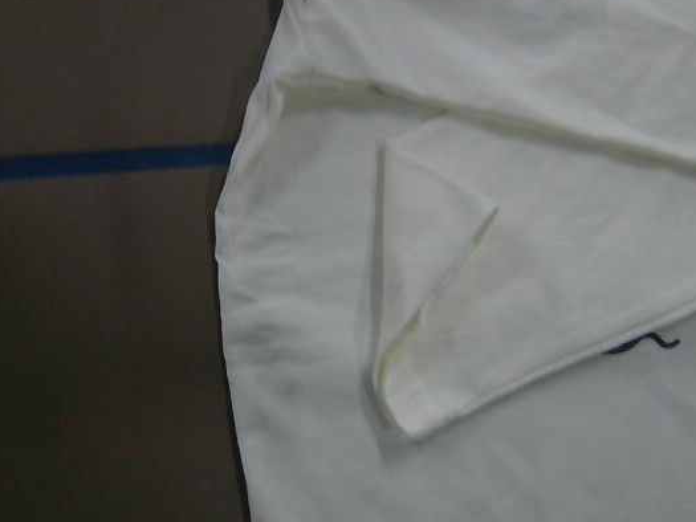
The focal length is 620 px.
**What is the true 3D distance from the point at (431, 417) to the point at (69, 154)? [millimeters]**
180

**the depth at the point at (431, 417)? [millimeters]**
249

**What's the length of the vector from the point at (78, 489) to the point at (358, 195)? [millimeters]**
157

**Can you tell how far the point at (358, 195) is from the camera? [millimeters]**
258

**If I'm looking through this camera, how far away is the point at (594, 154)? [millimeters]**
274

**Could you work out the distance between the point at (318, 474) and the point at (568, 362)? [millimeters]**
113

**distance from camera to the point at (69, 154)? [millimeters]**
245

